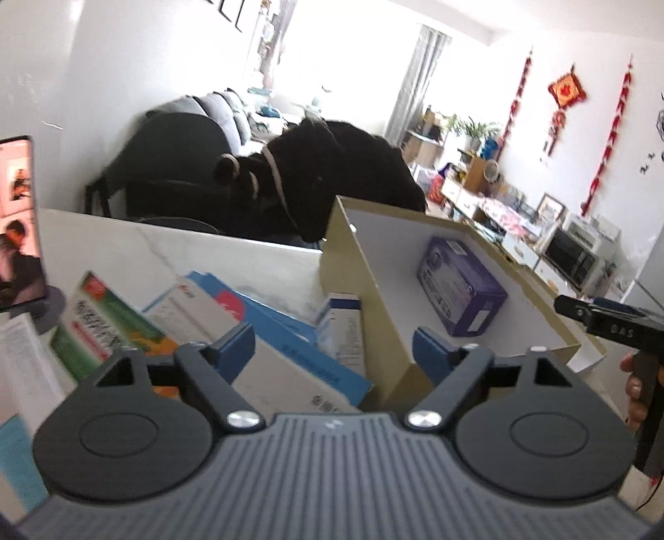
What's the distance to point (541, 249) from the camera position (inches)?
roughly 76.5 in
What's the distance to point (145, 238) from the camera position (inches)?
roughly 15.8 in
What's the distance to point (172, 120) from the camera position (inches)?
roughly 33.5 in
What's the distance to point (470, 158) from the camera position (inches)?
roughly 121.2 in
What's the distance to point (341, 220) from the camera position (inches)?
roughly 14.7 in
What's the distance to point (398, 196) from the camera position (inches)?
roughly 39.7 in
